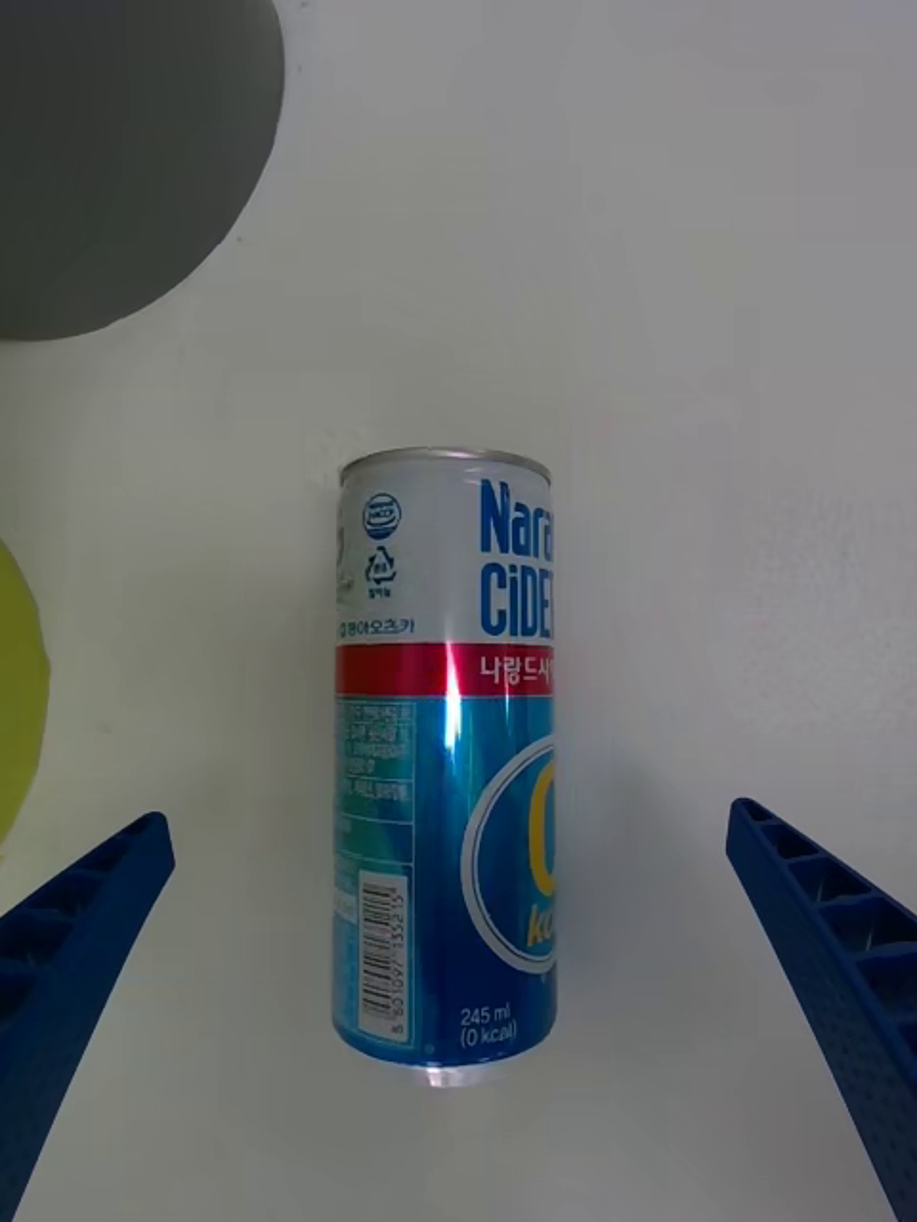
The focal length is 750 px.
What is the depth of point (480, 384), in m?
0.21
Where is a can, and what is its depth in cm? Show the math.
Pixel: (446, 764)
Edge pixels: (444, 449), (444, 1068)
Size in the image = 1068 - 449 = 619 px
Real size ~ 12.7 cm
Distance from the camera = focal length * real size / size in the image = 750 * 12.7 / 619 = 15.4 cm
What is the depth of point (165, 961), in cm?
21.9
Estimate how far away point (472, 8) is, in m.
0.22
